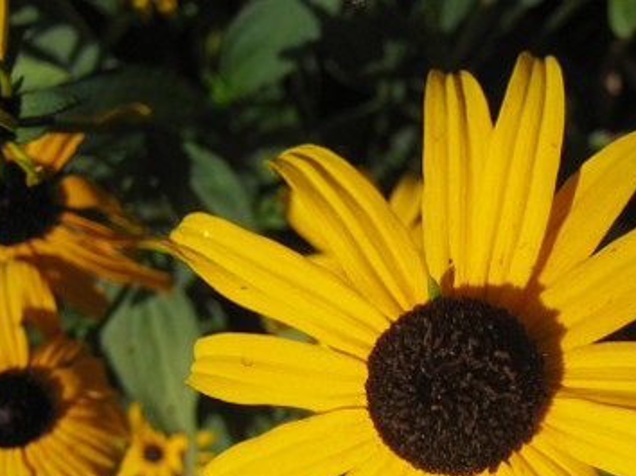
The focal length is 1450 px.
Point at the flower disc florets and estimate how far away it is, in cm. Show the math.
Pixel: (455, 387)
Endpoints: (372, 421), (539, 352)
Apparent span = sqrt((539 - 372)**2 + (421 - 352)**2) = 181 px
Physical span ~ 2.0 cm
Distance from the camera = focal length * physical span / apparent span = 1450 * 2.0 / 181 = 16.0 cm
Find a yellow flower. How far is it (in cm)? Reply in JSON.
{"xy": [478, 379], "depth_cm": 15.8}
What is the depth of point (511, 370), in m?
0.159
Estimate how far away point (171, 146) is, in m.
0.203
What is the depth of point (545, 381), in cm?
16.6
